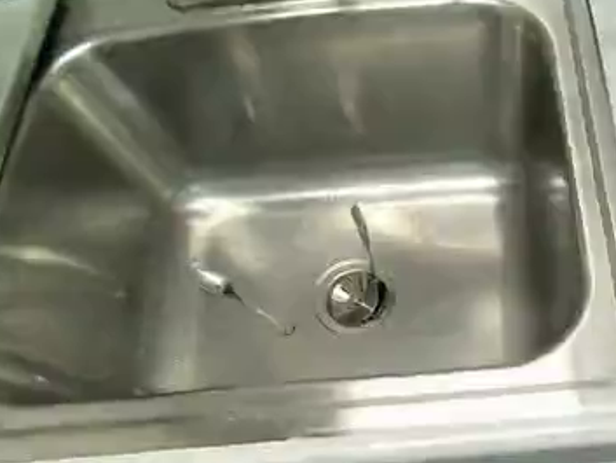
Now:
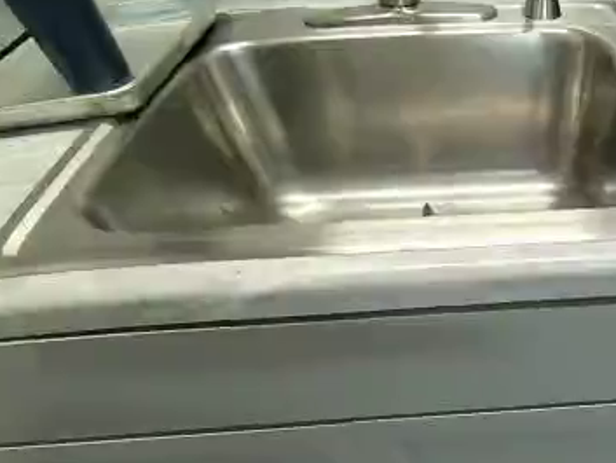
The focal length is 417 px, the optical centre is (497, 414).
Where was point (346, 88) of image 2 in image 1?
[235, 81]
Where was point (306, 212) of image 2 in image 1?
[220, 221]
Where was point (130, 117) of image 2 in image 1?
out of view
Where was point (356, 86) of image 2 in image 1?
[247, 78]
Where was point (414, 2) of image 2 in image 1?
out of view
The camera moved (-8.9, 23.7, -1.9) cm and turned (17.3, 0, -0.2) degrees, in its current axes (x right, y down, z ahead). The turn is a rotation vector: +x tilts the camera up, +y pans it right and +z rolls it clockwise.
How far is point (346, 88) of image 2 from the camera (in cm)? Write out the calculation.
Match in image 1: (235, 81)
Lens distortion: too large to triangulate
Depth by eye ≈ 59.3 cm
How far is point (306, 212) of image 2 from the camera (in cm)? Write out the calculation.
Match in image 1: (220, 221)
Lens distortion: small
Without the rotation = (220, 221) rotated by (-17.3, 0, 0.2) degrees = (244, 358)
Shift in y = 358 − 212 = 146 px
Pixels from centre = 358 − 414 = -56 px
Depth = (focal length × move down − pixels from centre × move ahead) ÷ shift = (417 × 23.7 − (-56) × (-1.9)) ÷ 146 = (9882.9 − 106.4) ÷ 146 = 9776.5 ÷ 146 = 67.0 cm
